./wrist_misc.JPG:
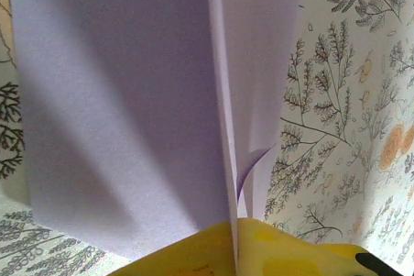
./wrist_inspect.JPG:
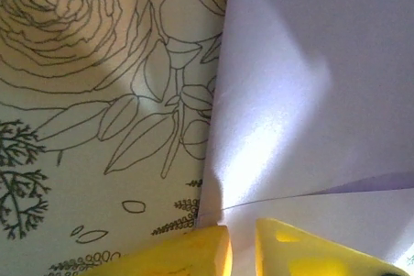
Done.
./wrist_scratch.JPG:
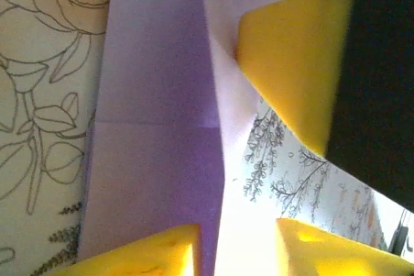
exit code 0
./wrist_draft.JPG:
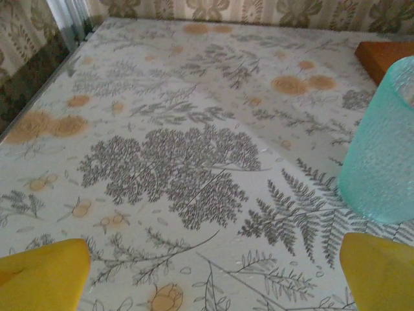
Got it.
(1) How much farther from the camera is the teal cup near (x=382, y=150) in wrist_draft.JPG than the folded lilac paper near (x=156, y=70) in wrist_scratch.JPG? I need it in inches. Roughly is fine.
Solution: 2 inches
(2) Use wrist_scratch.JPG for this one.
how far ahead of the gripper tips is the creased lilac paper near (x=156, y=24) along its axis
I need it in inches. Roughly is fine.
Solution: 1 inch
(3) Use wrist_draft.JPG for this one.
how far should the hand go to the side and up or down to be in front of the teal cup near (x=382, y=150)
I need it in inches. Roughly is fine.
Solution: 4 inches right, 0 inches up
